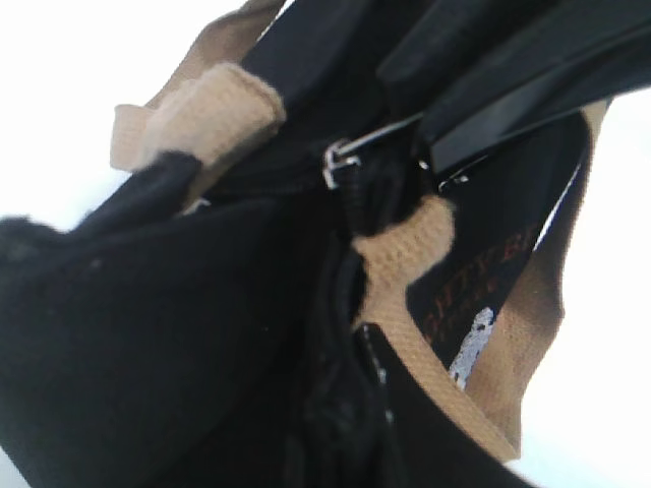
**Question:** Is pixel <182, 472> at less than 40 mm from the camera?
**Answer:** no

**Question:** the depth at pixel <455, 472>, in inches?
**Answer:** 2.5

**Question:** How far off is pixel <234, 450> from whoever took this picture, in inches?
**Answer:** 2.7

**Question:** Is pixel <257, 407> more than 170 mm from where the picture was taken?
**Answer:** no

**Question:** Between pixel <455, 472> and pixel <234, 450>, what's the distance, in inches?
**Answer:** 1.2

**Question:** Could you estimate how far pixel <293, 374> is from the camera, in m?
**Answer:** 0.089

